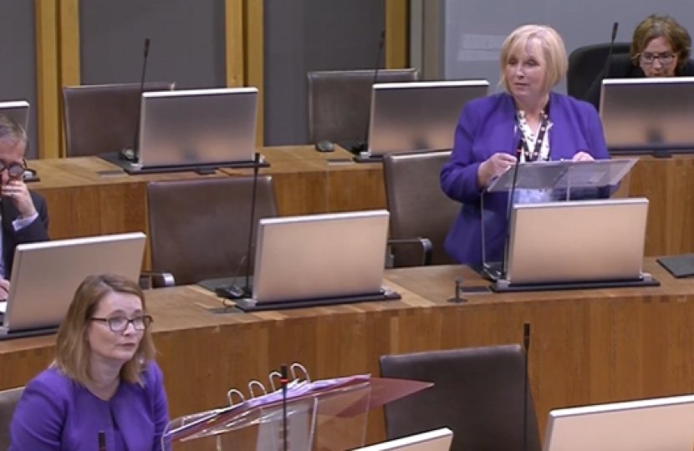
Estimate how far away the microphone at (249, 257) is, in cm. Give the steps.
Edges: (257, 151), (246, 296)
Physical span across the line of sight: about 38.0 cm
Span in pixels = sqrt((257 - 246)^2 + (296 - 151)^2) = 145 px
Focal length: about 2930 px
Distance from the camera = focal length * physical span / span in pixels = 2930 * 38.0 / 145 = 767.9 cm
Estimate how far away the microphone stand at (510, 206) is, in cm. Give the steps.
Edges: (517, 151), (502, 280)
Physical span across the line of sight: about 35.6 cm
Span in pixels = sqrt((517 - 502)^2 + (280 - 151)^2) = 130 px
Distance from the camera = focal length * physical span / span in pixels = 2930 * 35.6 / 130 = 802.4 cm
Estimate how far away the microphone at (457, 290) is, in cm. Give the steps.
Edges: (457, 277), (457, 303)
Physical span across the line of sight: about 6.7 cm
Span in pixels = 303 - 277 = 26 px
Distance from the camera = focal length * physical span / span in pixels = 2930 * 6.7 / 26 = 755.0 cm
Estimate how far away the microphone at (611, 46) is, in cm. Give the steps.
Edges: (616, 21), (604, 77)
Physical span across the line of sight: about 23.9 cm
Span in pixels = sqrt((616 - 604)^2 + (77 - 21)^2) = 57 px
Distance from the camera = focal length * physical span / span in pixels = 2930 * 23.9 / 57 = 1228.5 cm
